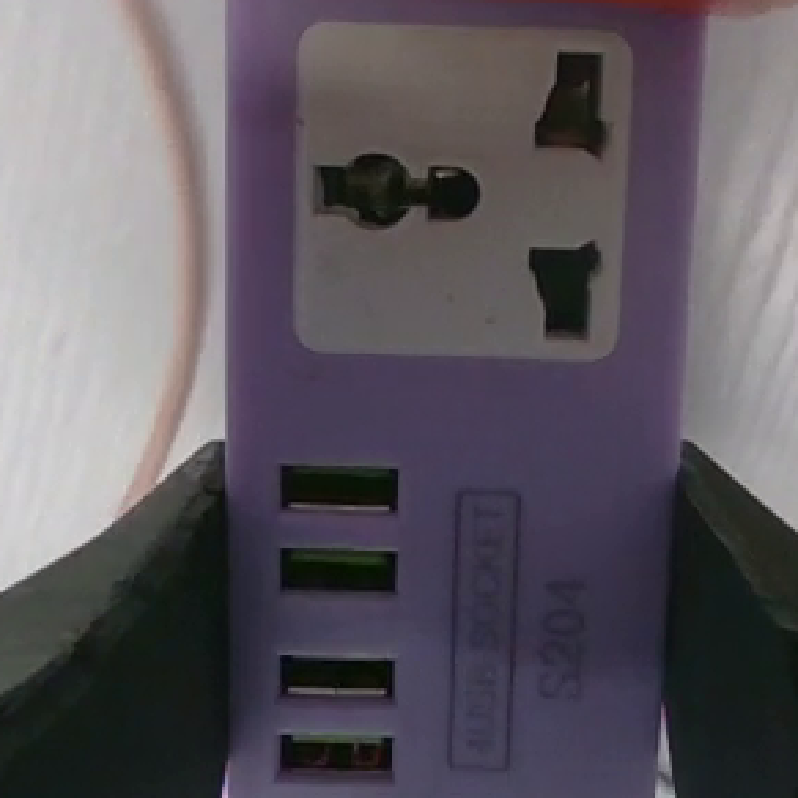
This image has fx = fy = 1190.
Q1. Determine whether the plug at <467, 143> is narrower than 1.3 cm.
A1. No.

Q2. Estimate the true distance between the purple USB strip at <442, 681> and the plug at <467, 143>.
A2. About 5.7 cm, straight-line.

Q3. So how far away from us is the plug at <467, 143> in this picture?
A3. I'd estimate 11.5 cm.

